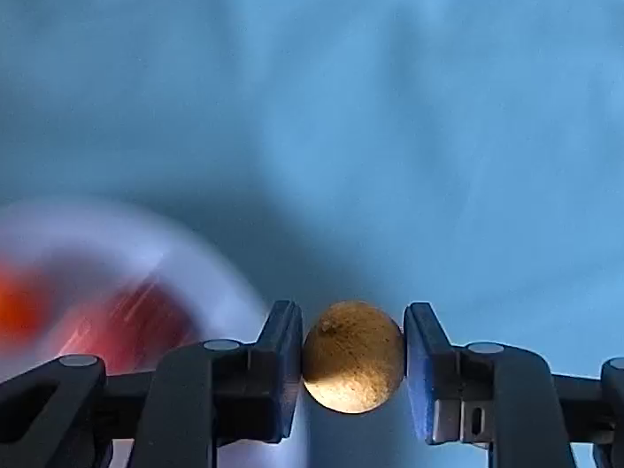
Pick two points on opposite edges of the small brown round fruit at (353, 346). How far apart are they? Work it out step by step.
True size ≈ 2.4 cm
Edge pixels: (353, 300), (353, 414)
Apparent size = 414 − 300 = 114 px
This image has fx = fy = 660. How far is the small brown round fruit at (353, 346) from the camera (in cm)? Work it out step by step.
Depth = focal length × true size ÷ apparent size = 660 × 2.4 ÷ 114 = 13.9 cm
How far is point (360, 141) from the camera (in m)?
0.301
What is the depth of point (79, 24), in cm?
32.7
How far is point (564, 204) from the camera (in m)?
0.288
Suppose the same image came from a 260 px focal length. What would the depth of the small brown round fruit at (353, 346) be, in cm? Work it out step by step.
Depth = focal length × true size ÷ apparent size = 260 × 2.4 ÷ 114 = 5.5 cm
